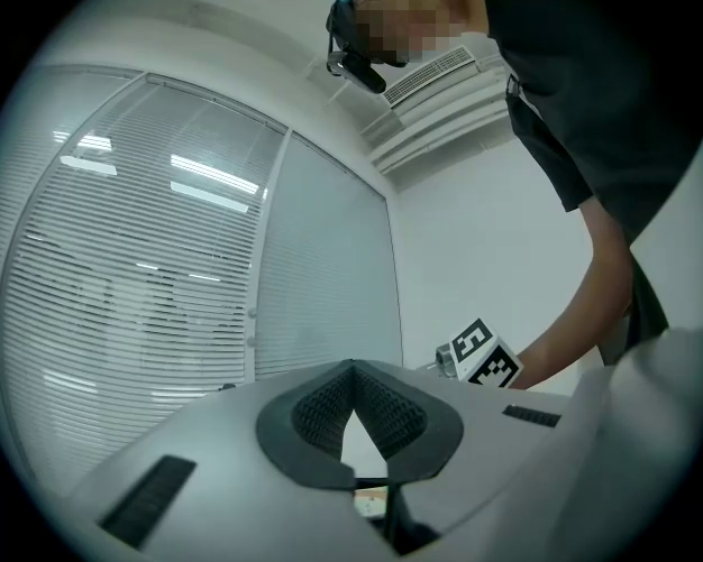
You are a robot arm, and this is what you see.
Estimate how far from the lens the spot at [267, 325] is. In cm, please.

63.7 centimeters

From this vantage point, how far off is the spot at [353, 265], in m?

1.077 meters

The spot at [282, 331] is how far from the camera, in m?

0.675 meters

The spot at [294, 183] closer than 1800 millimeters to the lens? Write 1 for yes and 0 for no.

1

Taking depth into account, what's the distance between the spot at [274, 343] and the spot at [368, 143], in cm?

234.3 centimeters

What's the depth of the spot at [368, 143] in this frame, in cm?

176.7 centimeters

